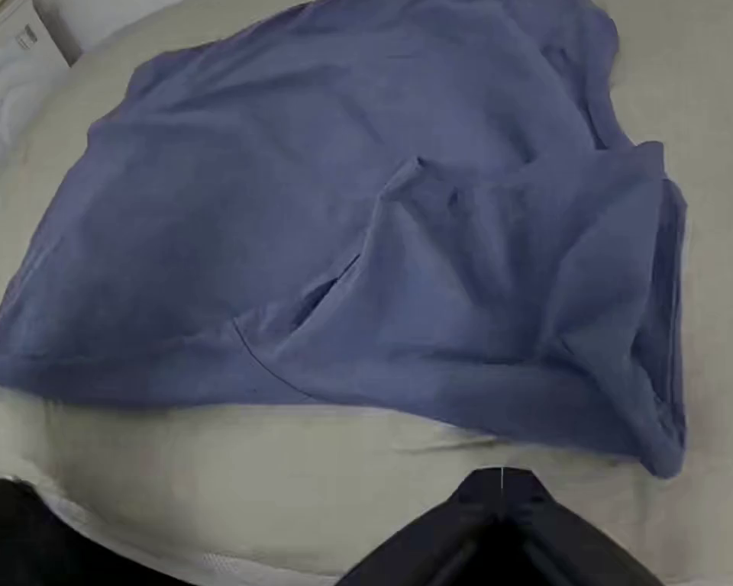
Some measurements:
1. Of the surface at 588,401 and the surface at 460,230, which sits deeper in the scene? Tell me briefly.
Looks like the surface at 460,230.
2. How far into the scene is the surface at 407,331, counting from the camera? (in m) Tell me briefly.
0.204m or so.
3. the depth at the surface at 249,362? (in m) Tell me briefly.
Looks like 0.238m.
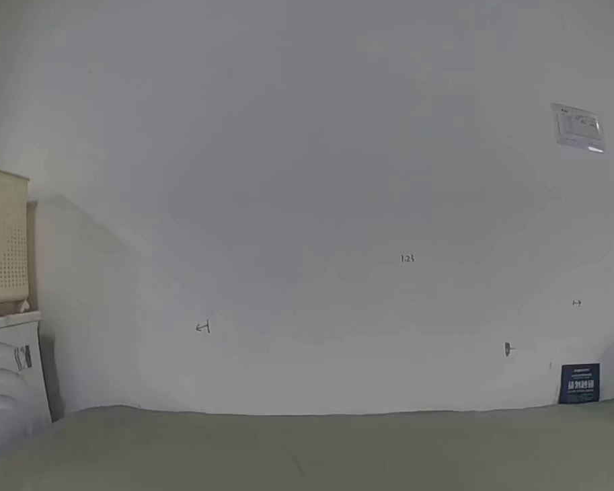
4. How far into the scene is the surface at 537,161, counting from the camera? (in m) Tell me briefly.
1.136m or so.
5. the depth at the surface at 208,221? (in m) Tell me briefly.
Looks like 1.194m.
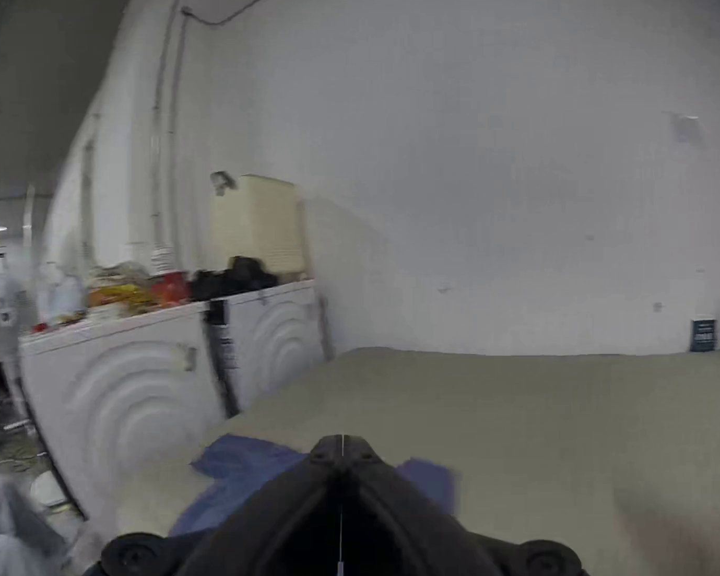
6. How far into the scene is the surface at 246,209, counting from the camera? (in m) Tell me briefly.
1.149m or so.
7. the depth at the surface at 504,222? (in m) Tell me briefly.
Looks like 1.115m.
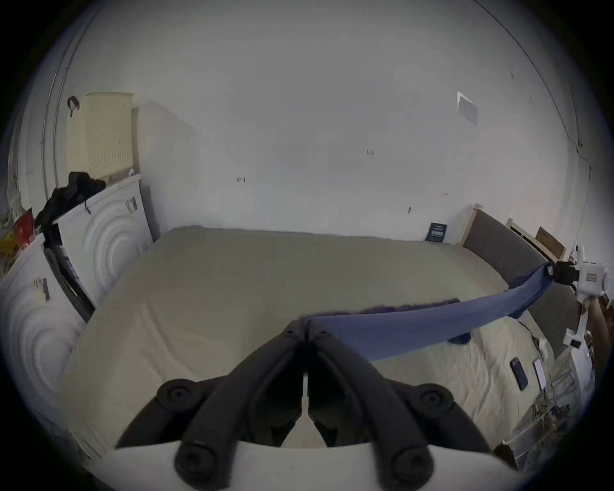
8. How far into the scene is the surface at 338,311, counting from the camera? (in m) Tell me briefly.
0.524m or so.
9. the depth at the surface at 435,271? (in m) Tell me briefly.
Looks like 0.748m.
